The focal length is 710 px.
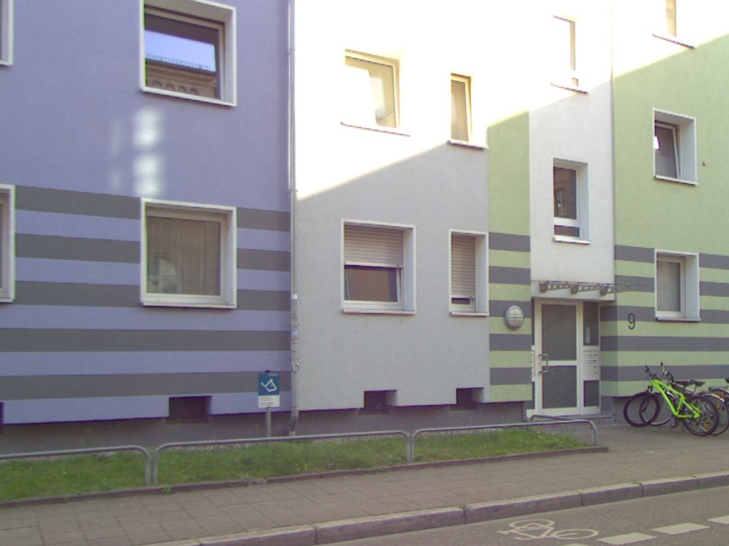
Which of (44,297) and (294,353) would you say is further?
(294,353)

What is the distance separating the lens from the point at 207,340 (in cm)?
977

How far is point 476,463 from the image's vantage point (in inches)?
338

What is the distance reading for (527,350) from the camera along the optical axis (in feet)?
40.9

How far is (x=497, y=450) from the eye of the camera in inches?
362

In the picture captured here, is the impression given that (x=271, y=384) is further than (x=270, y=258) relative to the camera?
No

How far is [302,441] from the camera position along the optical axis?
30.8ft

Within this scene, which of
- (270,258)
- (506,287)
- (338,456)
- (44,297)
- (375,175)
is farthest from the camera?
(506,287)

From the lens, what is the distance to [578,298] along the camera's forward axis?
44.3 ft

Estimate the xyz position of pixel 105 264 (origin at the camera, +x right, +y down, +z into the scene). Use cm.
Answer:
(-331, -10, 927)

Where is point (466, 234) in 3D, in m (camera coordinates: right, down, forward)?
(1.79, -0.64, 12.30)

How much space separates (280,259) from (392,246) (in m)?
2.06

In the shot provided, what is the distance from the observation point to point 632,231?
1369 centimetres

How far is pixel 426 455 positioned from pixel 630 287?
266 inches

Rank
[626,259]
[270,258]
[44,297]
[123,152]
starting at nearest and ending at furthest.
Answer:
1. [44,297]
2. [123,152]
3. [270,258]
4. [626,259]

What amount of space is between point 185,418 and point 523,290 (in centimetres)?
609

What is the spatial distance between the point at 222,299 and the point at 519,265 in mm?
5248

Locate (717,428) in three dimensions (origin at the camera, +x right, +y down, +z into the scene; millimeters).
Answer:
(6250, 2636, 12013)

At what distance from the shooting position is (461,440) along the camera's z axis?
988 centimetres

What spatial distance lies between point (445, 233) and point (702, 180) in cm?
667

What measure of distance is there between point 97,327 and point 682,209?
11.4 m

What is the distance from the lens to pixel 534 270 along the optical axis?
12.6 metres

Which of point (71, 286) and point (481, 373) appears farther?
point (481, 373)
